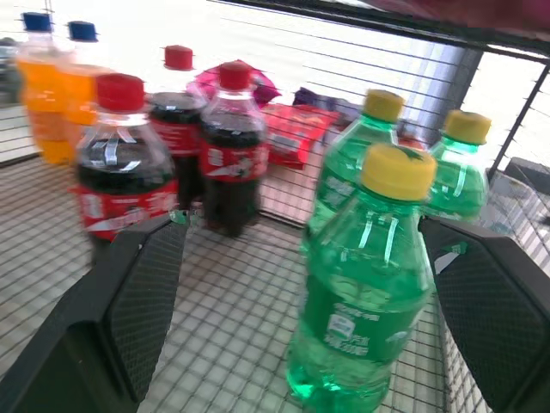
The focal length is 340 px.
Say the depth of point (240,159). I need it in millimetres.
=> Roughly 300 mm.
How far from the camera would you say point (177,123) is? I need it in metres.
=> Somewhere near 0.301 m.
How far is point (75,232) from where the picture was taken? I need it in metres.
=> Close to 0.325 m.
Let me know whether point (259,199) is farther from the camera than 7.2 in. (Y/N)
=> Y.
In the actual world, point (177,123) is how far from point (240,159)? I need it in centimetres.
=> That's roughly 6.5 cm.
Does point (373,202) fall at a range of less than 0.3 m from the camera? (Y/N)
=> Y.
